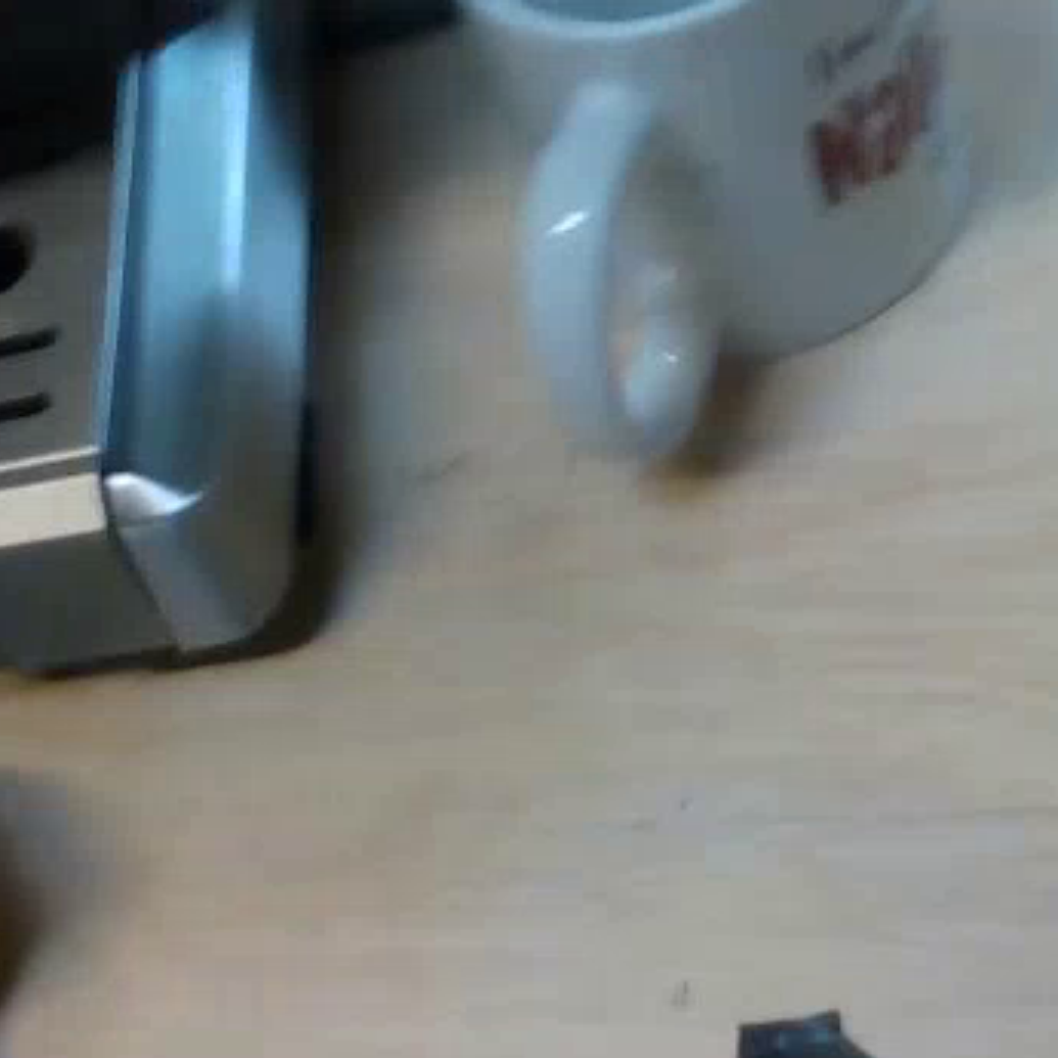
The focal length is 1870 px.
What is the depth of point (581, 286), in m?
0.320
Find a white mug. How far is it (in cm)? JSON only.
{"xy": [752, 167], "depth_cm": 33.5}
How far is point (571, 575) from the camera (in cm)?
38.2
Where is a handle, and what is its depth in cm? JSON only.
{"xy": [630, 400], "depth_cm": 35.6}
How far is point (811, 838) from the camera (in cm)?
34.2
